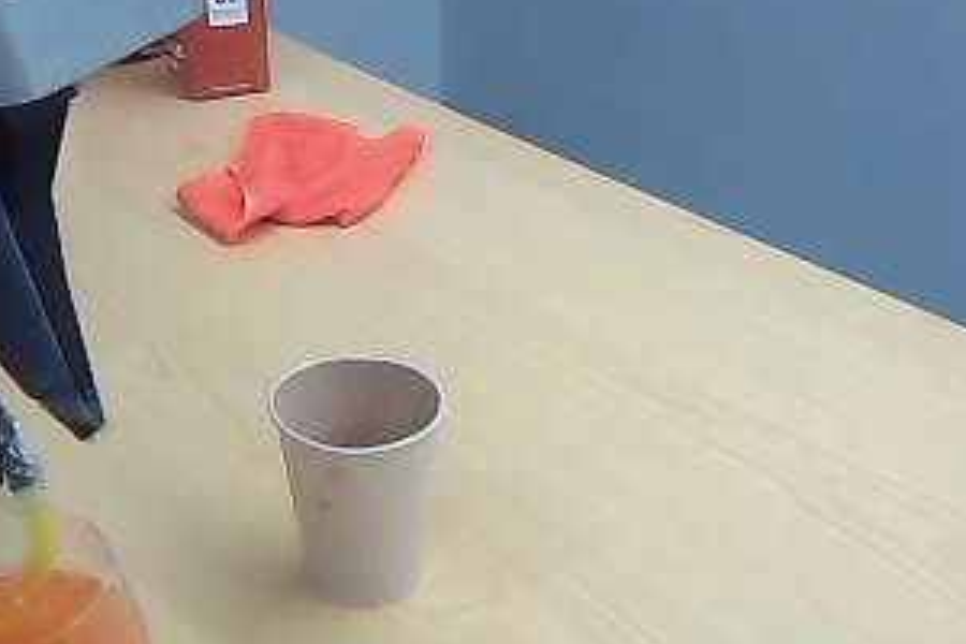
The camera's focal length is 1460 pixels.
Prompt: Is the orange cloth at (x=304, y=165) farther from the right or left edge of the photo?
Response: Right.

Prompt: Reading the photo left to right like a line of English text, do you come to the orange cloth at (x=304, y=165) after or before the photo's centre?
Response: Before.

